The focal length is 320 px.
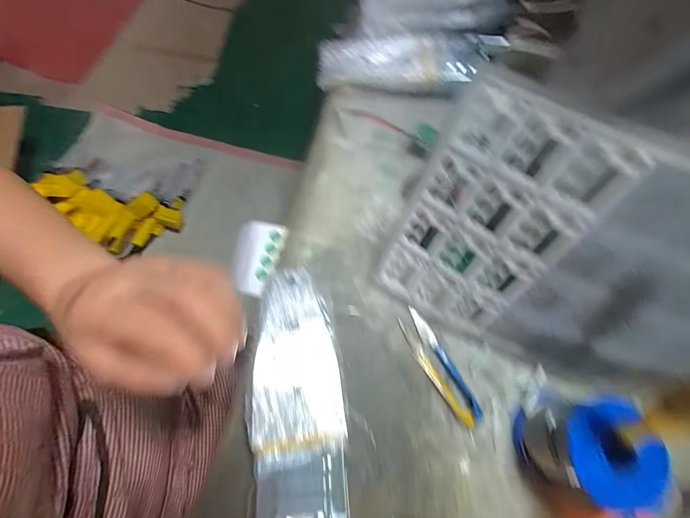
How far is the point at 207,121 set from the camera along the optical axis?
4.393ft

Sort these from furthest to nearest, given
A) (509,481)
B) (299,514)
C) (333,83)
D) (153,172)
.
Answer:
(153,172)
(333,83)
(509,481)
(299,514)

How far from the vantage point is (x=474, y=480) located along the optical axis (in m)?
0.246

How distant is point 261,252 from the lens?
0.981ft

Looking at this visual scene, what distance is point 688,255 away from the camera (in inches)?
7.01

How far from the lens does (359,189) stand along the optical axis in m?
0.323

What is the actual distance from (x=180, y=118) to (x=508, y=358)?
57.42 inches

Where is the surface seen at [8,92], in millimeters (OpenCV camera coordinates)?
(-1280, -631, 1206)

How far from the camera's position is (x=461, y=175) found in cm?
21.1

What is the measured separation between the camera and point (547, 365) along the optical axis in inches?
10.68

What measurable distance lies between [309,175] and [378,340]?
17.7 cm

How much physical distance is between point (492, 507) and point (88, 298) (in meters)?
0.304

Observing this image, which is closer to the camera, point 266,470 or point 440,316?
point 266,470

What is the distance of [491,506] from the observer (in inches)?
9.40

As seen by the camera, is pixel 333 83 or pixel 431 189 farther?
pixel 333 83

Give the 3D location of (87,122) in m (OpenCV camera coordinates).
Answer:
(-0.976, -0.516, 1.204)

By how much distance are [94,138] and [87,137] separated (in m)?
0.030

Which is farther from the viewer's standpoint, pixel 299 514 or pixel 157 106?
pixel 157 106

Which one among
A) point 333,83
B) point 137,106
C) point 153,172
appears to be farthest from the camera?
point 137,106

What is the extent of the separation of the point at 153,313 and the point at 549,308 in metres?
0.253

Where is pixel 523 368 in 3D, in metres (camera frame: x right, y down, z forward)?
(0.155, 0.095, 0.275)

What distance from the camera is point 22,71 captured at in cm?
122.5

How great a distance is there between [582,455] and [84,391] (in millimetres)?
427
